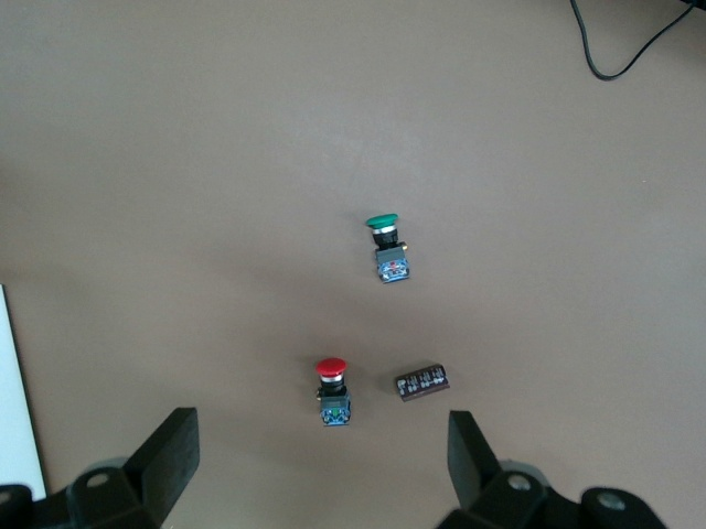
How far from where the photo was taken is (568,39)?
1.619ft

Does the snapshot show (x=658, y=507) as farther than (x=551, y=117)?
Yes

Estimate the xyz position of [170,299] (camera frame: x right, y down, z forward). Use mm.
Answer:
(-237, 42, 544)

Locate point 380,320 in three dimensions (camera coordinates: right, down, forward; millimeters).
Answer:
(31, 68, 541)

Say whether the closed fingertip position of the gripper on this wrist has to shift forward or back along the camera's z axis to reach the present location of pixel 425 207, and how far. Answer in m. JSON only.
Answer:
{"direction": "forward", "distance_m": 0.358}

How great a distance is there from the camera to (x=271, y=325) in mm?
545

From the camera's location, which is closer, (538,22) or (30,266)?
(538,22)

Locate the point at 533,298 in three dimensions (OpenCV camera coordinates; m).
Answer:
(0.222, 0.040, 0.533)

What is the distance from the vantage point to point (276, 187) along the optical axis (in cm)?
52.3

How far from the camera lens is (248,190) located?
1.720 ft

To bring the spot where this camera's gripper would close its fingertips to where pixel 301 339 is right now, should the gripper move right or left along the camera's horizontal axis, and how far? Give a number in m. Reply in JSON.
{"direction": "left", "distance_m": 0.058}

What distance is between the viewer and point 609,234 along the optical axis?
0.520 meters

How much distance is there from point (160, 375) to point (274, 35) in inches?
17.67

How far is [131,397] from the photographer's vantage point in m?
0.562

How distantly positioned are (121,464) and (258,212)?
434 mm

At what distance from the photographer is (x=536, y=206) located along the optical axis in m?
0.518

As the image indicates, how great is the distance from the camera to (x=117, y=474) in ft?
0.356

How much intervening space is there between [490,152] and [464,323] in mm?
212

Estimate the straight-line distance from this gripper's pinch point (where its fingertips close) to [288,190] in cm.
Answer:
39.7

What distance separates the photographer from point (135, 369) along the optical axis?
0.557m

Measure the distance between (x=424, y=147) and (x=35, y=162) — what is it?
0.481 meters

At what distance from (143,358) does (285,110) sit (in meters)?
0.366

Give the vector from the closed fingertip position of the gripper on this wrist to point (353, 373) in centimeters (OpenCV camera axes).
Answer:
(0.8, 7.8, 38.7)

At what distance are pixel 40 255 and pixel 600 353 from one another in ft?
2.383

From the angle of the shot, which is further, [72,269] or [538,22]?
[72,269]
